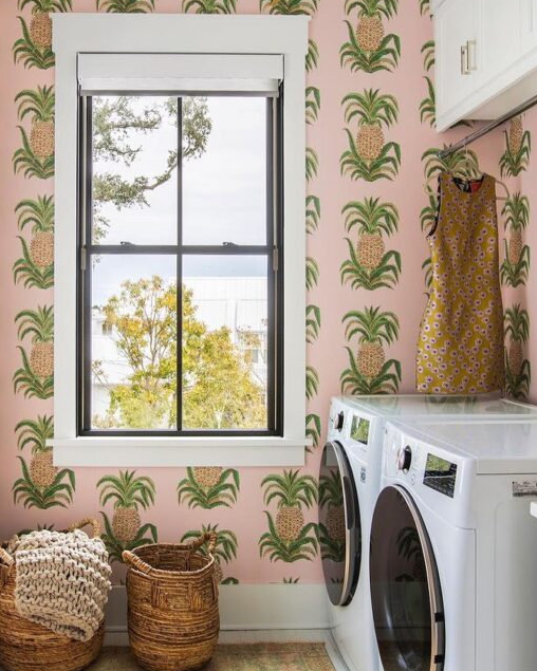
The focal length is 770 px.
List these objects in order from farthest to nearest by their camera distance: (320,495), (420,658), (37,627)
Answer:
(320,495) → (37,627) → (420,658)

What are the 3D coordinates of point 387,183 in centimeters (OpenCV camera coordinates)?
(47, -61, 310)

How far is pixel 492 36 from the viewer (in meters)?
2.50

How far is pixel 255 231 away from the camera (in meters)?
3.13

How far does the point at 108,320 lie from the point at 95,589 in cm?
104

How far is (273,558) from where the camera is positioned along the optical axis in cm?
309

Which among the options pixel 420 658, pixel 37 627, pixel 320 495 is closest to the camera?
pixel 420 658

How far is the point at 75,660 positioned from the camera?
8.61 feet

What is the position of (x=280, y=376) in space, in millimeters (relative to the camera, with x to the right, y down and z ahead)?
(46, 165, 3135)

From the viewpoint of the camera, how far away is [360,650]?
8.40 ft

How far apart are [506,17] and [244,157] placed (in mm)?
1139

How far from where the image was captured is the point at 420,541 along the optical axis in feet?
6.29

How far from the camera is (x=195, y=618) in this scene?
8.70ft

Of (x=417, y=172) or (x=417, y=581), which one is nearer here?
(x=417, y=581)

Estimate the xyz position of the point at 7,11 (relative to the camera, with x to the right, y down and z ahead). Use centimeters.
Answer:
(-102, -127, 291)

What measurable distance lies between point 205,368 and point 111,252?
1.98 ft

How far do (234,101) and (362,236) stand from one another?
0.75 m

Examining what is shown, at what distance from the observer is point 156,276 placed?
309 centimetres

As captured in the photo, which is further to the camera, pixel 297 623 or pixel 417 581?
pixel 297 623

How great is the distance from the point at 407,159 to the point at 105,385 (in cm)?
152

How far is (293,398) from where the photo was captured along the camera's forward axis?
306 centimetres

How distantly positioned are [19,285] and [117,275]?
0.39 m
